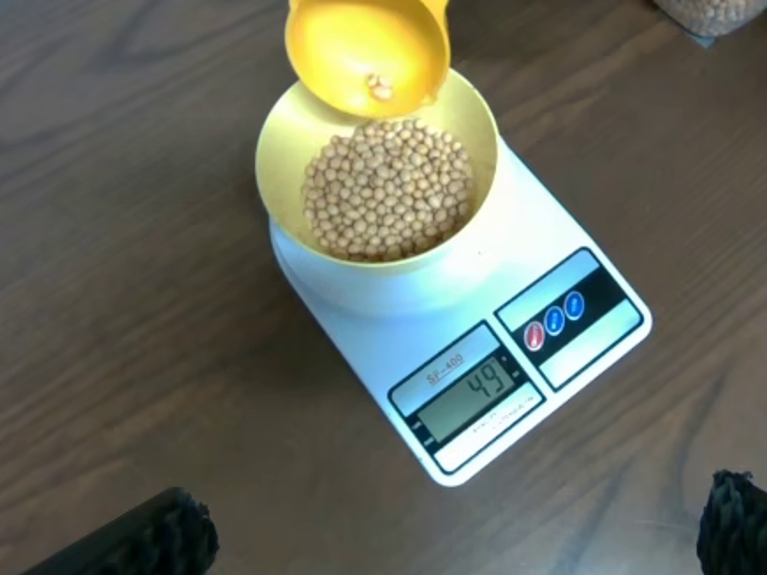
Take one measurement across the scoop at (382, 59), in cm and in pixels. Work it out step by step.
Physical size ≈ 6.8 cm
Edge pixels: (289, 59), (449, 59)
Apparent size = 449 - 289 = 160 px
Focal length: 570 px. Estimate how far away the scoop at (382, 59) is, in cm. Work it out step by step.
Depth = focal length × physical size / apparent size = 570 × 6.8 / 160 = 24.2 cm
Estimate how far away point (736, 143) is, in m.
0.371
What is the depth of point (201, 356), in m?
0.334
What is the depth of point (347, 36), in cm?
24.2
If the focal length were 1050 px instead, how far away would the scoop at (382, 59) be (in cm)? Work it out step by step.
Depth = focal length × physical size / apparent size = 1050 × 6.8 / 160 = 44.6 cm
